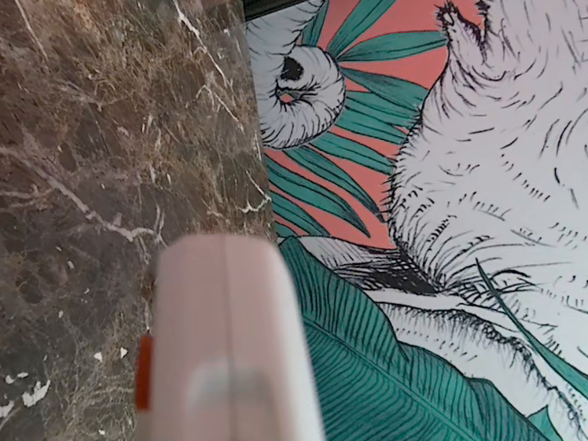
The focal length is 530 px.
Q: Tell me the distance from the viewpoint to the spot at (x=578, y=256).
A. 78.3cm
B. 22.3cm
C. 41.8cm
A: A
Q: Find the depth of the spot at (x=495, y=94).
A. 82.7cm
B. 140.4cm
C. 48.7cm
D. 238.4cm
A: A
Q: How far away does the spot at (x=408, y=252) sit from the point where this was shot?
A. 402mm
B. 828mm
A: B
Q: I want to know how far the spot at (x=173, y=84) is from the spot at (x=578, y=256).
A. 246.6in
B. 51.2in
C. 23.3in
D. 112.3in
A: C
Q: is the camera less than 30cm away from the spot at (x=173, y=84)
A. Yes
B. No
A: B
